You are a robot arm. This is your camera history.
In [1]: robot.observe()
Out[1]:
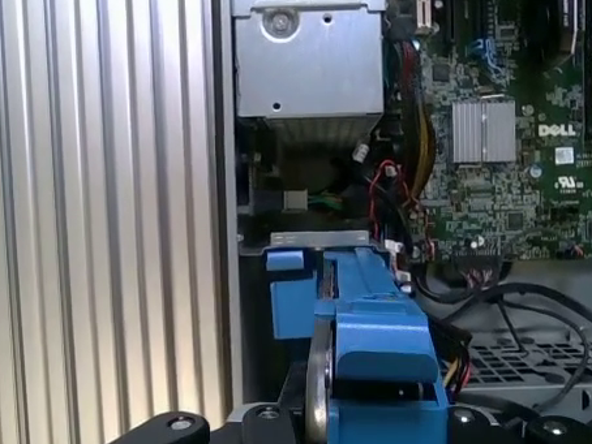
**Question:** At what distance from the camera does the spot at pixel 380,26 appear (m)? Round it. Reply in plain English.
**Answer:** The spot at pixel 380,26 appears at a camera distance of 0.22 meters.

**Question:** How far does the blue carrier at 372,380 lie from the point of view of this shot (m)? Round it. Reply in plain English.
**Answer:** The photo places the blue carrier at 372,380 at a depth of 0.10 meters.

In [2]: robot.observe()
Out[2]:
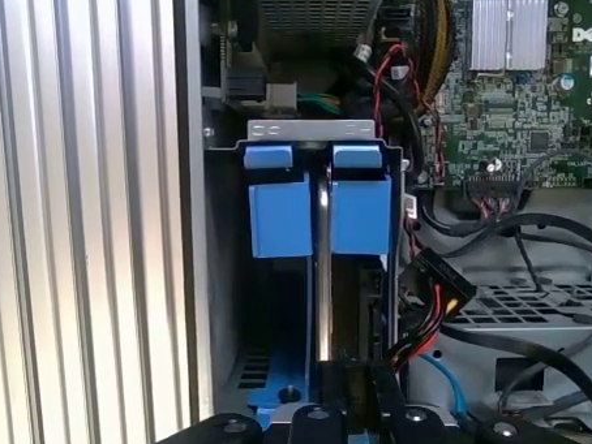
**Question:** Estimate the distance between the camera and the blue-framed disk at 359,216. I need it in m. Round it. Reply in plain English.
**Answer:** Along the camera's viewing axis, the blue-framed disk at 359,216 is 0.18 meters out.

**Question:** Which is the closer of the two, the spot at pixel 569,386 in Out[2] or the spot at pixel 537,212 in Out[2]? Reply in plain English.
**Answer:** Comparing the spot at pixel 569,386 in Out[2] with the spot at pixel 537,212 in Out[2], the nearer to the camera is the spot at pixel 569,386 in Out[2].

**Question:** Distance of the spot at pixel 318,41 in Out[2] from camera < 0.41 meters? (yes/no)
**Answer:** Yes

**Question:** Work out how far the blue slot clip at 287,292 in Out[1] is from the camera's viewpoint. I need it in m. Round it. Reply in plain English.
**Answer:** The distance between the camera and the blue slot clip at 287,292 in Out[1] comes out to 0.23 meters.

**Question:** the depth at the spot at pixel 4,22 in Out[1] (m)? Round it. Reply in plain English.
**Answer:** Along the camera's viewing axis, the spot at pixel 4,22 in Out[1] is 0.39 meters out.

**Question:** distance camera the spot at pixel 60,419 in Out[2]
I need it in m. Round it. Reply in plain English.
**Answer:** From where the picture was taken, the spot at pixel 60,419 in Out[2] is about 0.35 meters away.

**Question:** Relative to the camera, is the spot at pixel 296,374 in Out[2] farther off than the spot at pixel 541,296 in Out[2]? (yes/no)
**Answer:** No

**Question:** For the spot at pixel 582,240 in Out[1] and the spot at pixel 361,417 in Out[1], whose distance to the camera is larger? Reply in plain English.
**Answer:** Seen from the camera, of the spot at pixel 582,240 in Out[1] and the spot at pixel 361,417 in Out[1] the further one is the spot at pixel 582,240 in Out[1].

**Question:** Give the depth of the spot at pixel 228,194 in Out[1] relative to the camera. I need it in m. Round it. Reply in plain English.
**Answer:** The spot at pixel 228,194 in Out[1] is at a depth of 0.22 meters.

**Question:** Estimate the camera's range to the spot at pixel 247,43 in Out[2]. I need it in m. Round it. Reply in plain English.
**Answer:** The z-distance from the camera to the spot at pixel 247,43 in Out[2] is 0.21 meters.

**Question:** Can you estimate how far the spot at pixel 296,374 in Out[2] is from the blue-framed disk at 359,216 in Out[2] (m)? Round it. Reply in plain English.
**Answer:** The actual distance between the blue-framed disk at 359,216 in Out[2] and the spot at pixel 296,374 in Out[2] is close to 0.10 meters.

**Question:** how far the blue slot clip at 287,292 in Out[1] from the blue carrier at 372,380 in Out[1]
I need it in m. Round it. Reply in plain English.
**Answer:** The straight-line distance between the blue slot clip at 287,292 in Out[1] and the blue carrier at 372,380 in Out[1] is 0.13 meters.

